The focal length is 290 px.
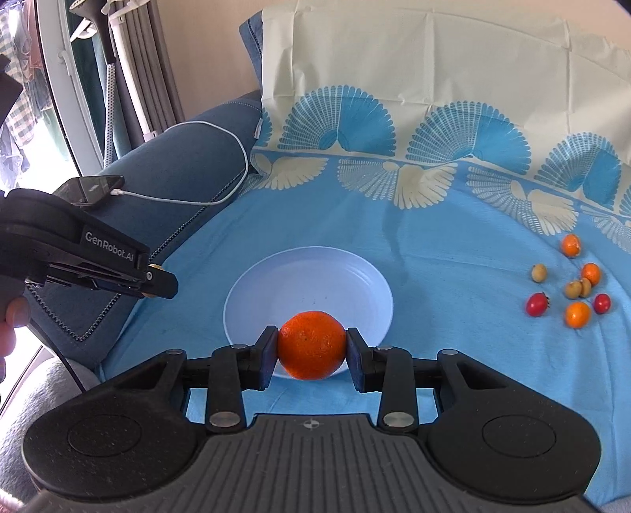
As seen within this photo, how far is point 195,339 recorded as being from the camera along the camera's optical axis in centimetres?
33.0

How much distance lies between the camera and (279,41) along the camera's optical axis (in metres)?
0.520

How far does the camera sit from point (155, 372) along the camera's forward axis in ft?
0.259

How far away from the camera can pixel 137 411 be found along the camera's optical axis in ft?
0.176

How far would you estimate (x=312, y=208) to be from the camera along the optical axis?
0.509 m

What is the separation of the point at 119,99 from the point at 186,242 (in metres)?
0.605

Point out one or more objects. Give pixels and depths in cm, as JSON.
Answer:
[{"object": "stand", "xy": [110, 79], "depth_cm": 52.4}]

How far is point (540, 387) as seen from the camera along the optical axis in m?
0.226

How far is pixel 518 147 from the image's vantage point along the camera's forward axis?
1.430 ft

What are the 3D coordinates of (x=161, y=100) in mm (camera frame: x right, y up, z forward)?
(-524, 571, 811)

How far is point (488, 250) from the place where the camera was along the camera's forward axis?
1.269 ft

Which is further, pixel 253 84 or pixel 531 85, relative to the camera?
pixel 253 84

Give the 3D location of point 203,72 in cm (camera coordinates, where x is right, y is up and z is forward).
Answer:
(-37.2, 65.0, 79.7)

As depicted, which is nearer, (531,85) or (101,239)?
(101,239)

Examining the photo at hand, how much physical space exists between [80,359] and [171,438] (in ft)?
1.175

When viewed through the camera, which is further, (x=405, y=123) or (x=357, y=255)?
(x=405, y=123)

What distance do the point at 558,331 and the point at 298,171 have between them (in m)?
0.562

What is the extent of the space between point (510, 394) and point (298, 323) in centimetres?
8.8
